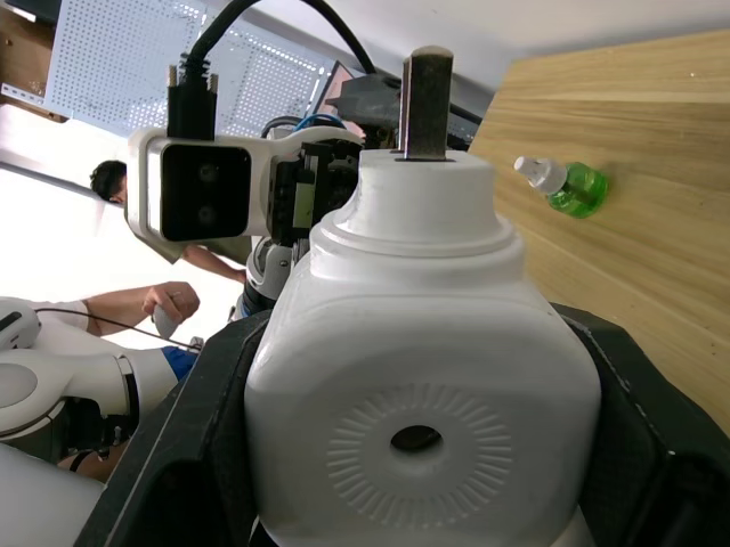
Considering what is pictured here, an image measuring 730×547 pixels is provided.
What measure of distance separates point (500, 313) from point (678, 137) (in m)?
0.395

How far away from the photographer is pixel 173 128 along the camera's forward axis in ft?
0.578

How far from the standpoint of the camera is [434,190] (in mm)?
65

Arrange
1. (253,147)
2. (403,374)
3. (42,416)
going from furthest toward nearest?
1. (42,416)
2. (253,147)
3. (403,374)

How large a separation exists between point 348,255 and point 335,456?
0.032 meters

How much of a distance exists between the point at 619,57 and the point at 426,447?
1.700 feet

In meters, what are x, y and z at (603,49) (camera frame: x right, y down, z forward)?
(0.259, -0.241, 0.477)

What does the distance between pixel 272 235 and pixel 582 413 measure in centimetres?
15.8

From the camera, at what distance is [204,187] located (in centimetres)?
17.9

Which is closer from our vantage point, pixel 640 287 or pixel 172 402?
pixel 172 402

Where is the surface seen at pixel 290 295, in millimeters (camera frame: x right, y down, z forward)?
(-13, 4, 76)

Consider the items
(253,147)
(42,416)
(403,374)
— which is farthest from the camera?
(42,416)

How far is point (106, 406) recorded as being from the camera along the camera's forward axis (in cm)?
32.0

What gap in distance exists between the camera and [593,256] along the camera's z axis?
0.401 meters

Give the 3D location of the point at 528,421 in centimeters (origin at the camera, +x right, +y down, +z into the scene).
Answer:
(2.5, 2.3, 6.7)

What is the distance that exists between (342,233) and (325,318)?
0.64 inches

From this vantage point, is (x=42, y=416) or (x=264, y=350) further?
(x=42, y=416)

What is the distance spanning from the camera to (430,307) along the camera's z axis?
64mm

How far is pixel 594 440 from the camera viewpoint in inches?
2.73

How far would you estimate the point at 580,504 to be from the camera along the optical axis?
0.075 m

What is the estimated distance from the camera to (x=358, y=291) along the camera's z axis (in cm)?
6.8

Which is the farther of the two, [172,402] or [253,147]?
[253,147]
